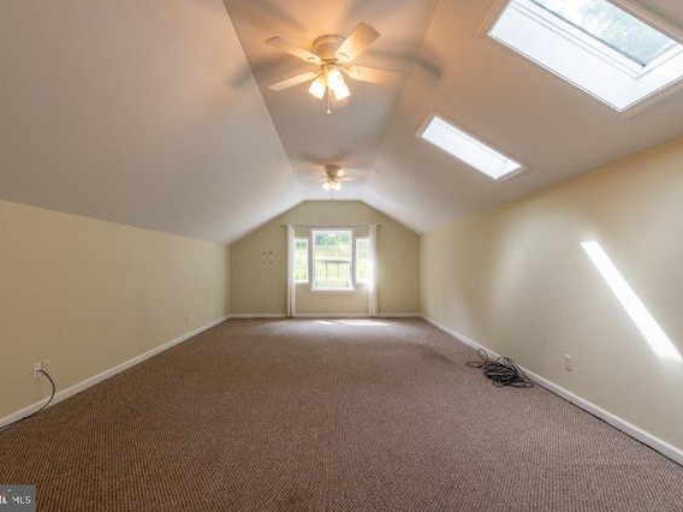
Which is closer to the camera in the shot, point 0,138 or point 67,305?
point 0,138

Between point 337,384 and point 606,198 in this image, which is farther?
point 337,384

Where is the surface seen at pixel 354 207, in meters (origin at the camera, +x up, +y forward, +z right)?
(1.06, 7.75, 0.27)

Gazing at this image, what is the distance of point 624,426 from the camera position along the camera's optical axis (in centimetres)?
228

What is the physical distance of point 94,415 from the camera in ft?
8.27

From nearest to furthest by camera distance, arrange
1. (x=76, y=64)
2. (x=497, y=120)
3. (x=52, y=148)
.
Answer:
(x=76, y=64) → (x=52, y=148) → (x=497, y=120)

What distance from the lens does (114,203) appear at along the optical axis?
10.5ft

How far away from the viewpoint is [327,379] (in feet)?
11.2

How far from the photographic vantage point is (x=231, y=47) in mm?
2379

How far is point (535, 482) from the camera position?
1.75 meters

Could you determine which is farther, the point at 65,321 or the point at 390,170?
the point at 390,170

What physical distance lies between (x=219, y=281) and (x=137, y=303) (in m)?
2.92

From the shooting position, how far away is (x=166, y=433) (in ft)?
7.45

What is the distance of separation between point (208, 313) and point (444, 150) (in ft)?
15.8

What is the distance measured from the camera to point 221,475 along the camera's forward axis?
180 cm

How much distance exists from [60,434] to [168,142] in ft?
7.20

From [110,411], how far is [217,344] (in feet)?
7.90

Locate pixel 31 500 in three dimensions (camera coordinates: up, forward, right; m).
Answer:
(-1.09, 1.57, -1.38)

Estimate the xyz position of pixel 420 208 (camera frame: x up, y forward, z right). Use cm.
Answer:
(78, 585, 129)

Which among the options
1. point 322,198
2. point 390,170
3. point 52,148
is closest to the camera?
point 52,148

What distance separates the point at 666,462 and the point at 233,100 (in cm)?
371

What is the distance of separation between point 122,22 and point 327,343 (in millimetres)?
4176

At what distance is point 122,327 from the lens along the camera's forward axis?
366 cm
